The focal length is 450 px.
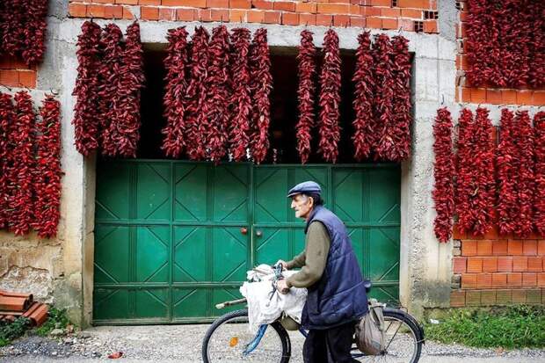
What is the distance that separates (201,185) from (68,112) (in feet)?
5.79

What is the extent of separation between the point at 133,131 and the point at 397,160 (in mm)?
3127

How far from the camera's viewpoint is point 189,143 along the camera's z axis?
5.20 metres

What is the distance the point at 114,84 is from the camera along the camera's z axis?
16.6 feet

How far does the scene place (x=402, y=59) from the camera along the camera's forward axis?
5.38m

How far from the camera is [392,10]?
5.55 metres

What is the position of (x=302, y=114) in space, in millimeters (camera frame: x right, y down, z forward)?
(351, -774, 5215)

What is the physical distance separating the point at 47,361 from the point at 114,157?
237 cm

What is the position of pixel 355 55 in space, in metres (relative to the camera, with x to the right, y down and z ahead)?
(1.03, -1.55, 5.56)

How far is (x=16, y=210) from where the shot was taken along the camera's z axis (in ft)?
16.6

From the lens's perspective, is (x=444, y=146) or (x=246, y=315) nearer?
(x=246, y=315)

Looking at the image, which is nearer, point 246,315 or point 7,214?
point 246,315

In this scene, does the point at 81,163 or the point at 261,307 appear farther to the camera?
the point at 81,163

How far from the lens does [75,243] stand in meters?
5.20

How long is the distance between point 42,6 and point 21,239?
2.65 meters

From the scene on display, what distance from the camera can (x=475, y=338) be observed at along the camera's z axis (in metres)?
5.11

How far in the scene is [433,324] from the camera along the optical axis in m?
5.43

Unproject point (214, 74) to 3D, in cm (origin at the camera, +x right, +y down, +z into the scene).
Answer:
(-66, -123, 516)

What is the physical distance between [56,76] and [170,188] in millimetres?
1832

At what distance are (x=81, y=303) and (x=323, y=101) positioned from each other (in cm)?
366

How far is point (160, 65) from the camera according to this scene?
656cm
